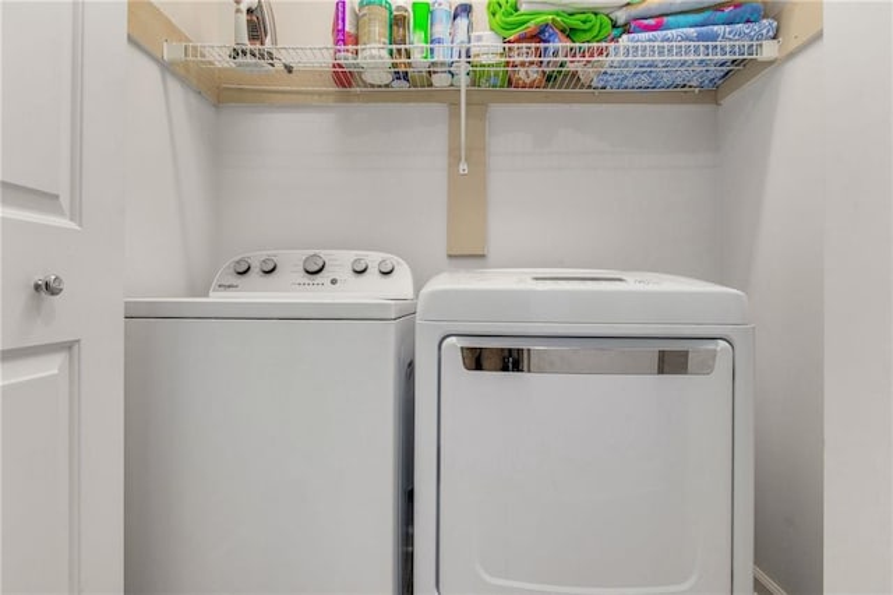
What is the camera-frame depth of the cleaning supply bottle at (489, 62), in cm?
154.2
